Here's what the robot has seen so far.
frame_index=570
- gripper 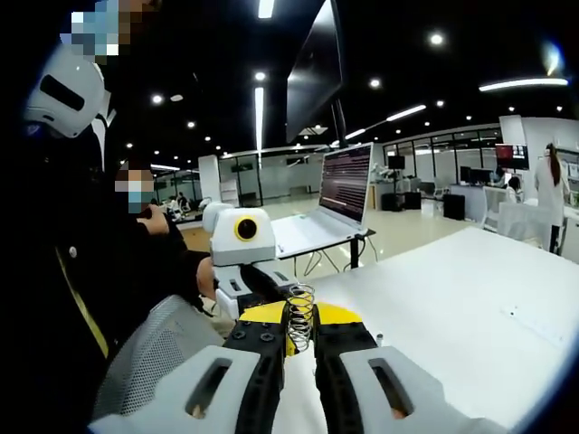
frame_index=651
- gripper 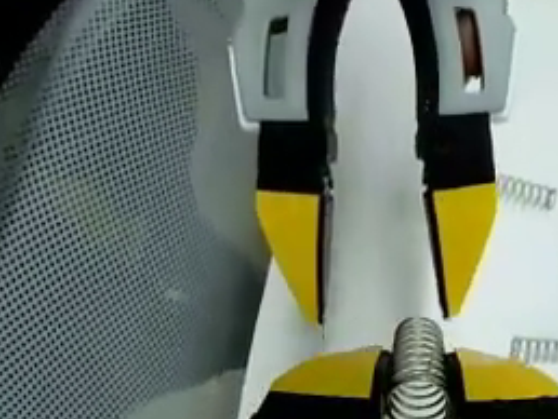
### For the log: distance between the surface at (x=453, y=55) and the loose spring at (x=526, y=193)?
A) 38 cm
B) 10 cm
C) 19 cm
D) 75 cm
C

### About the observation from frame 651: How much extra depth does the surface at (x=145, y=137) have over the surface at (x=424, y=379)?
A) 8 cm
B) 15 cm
B

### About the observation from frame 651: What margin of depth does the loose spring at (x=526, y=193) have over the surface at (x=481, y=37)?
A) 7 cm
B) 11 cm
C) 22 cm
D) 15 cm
D

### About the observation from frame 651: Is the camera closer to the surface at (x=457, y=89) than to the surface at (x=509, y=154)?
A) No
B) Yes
B

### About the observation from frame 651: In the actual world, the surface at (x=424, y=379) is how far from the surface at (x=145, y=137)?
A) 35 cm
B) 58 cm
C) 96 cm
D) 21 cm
D

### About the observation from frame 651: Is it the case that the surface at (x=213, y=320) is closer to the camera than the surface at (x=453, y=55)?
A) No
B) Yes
A

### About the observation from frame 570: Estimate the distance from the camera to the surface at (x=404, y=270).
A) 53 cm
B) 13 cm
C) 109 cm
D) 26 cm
A

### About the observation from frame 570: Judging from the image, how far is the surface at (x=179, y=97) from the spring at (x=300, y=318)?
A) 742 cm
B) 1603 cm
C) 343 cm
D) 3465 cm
C

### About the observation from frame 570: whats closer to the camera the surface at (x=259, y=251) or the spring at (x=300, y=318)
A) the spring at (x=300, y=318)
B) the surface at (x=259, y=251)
A

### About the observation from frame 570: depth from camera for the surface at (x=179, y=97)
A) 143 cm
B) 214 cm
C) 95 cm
B

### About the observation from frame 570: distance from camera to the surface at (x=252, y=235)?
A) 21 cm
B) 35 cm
A

